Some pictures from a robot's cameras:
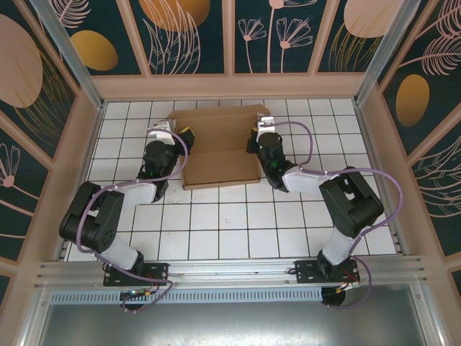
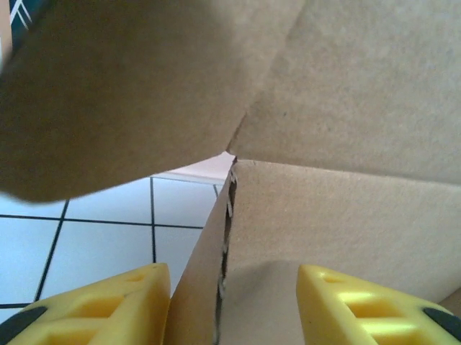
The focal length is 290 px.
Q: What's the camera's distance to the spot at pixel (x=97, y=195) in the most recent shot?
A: 0.360 meters
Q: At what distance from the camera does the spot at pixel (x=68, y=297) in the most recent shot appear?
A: 0.069 meters
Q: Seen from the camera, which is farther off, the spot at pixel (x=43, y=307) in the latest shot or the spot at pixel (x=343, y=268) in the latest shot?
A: the spot at pixel (x=343, y=268) in the latest shot
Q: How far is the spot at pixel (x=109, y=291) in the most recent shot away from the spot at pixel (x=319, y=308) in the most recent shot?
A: 0.054 meters
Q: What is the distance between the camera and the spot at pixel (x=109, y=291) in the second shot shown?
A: 0.073 meters
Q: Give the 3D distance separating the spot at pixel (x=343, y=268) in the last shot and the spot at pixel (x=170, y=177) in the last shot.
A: 0.350 meters
